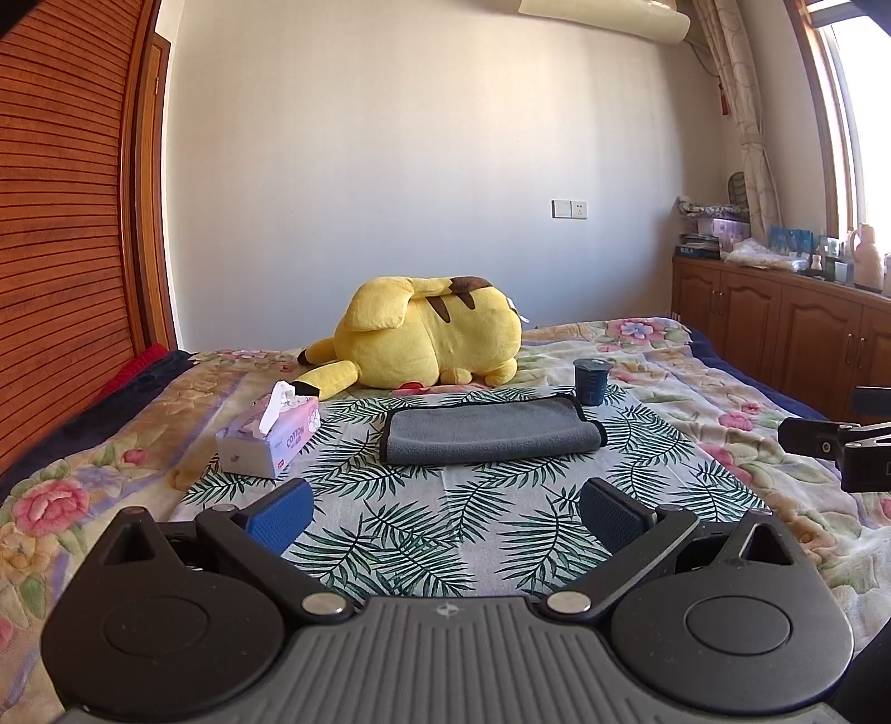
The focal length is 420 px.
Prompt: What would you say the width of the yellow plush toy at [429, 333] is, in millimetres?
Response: 211 millimetres

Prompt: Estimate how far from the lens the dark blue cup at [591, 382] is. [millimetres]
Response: 655 millimetres

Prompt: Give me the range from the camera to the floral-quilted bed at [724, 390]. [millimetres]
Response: 751 millimetres

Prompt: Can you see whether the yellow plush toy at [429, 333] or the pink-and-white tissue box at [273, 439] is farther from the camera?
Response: the yellow plush toy

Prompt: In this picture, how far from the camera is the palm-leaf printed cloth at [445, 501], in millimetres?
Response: 433 millimetres

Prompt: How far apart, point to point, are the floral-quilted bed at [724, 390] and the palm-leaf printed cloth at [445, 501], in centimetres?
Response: 68.2 centimetres

